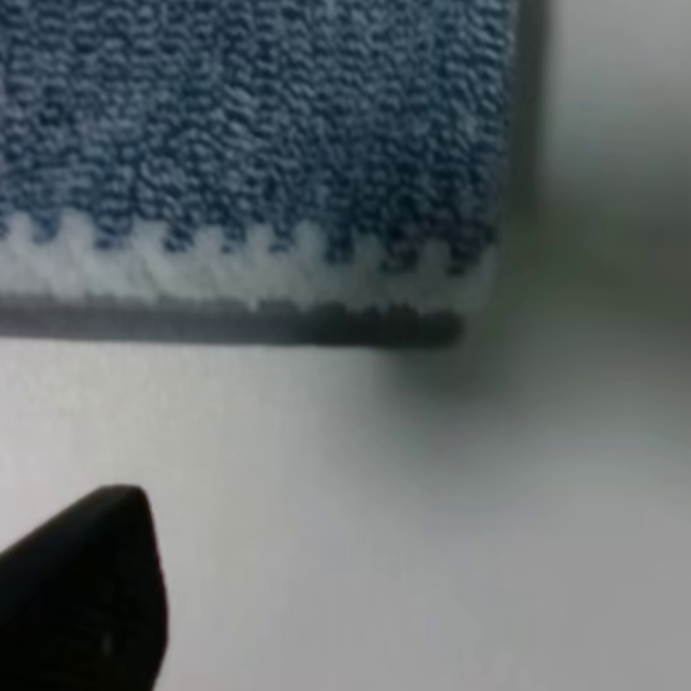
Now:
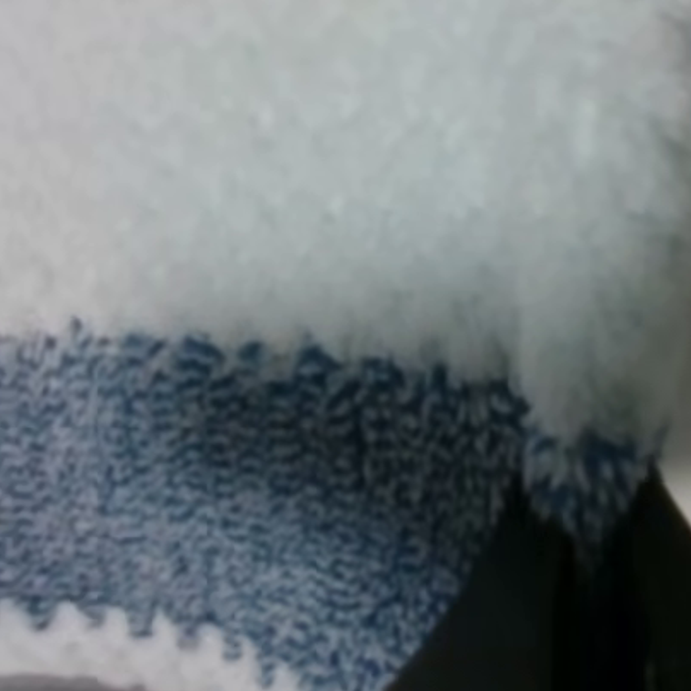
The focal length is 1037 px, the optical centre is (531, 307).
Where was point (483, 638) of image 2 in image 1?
on the gripper
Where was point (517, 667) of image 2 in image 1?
on the gripper
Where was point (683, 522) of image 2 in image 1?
on the gripper
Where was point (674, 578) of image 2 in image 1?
on the gripper
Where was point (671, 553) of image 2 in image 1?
on the gripper
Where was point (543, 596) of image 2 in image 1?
on the gripper
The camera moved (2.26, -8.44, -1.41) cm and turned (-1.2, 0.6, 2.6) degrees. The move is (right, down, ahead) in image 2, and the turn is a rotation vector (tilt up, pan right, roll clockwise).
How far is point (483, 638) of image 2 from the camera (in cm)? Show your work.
In image 1: it moves with the camera, so can't triangulate
Estimated depth ≈ 8.7 cm
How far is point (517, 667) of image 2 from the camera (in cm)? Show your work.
In image 1: it moves with the camera, so can't triangulate
Estimated depth ≈ 8.3 cm
